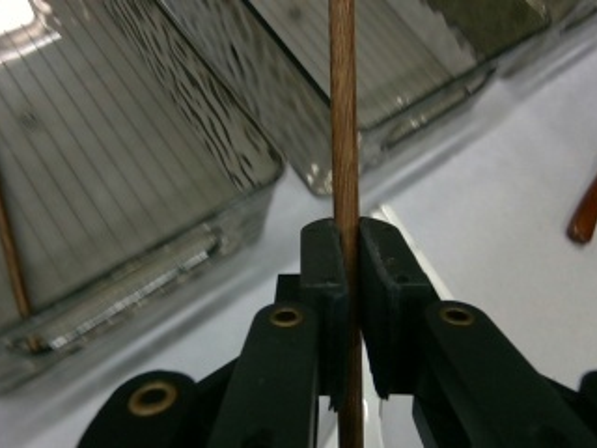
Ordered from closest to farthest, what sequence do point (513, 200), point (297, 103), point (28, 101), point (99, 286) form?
point (99, 286) < point (297, 103) < point (28, 101) < point (513, 200)

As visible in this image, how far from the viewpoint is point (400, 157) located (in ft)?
0.873

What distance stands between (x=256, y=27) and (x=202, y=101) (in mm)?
45

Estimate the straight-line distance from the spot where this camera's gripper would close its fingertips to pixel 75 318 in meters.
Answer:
0.108

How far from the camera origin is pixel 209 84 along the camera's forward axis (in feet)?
0.613

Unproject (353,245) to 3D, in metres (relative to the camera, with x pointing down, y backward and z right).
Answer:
(0.005, -0.091, 0.013)

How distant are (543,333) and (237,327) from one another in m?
0.183

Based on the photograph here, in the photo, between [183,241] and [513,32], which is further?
[513,32]

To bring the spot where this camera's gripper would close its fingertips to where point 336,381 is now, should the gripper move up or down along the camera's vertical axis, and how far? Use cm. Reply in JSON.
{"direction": "down", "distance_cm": 2.3}

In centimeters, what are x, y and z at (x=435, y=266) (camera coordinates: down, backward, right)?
(2.5, -24.3, 8.4)

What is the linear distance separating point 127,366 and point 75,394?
0.024m

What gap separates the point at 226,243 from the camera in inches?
7.65

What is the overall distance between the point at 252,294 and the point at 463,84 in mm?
157

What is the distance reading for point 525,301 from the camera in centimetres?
24.4

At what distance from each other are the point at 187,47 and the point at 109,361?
153 mm

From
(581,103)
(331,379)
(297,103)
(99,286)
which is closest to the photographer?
(331,379)

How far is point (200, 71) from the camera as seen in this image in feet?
0.615

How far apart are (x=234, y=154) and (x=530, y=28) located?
0.621ft

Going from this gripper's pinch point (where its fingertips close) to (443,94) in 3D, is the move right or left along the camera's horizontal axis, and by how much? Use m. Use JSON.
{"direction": "right", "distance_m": 0.058}

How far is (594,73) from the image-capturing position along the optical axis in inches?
12.91

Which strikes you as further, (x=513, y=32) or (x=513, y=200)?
(x=513, y=200)

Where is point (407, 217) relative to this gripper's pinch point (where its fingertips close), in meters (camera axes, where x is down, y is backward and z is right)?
(-0.012, -0.138, 0.055)

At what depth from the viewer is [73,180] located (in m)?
0.224

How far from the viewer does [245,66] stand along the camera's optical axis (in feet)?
0.749

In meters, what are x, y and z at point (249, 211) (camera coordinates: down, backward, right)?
(-0.005, -0.176, -0.021)

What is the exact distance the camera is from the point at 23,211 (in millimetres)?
214

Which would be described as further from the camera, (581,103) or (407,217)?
(581,103)
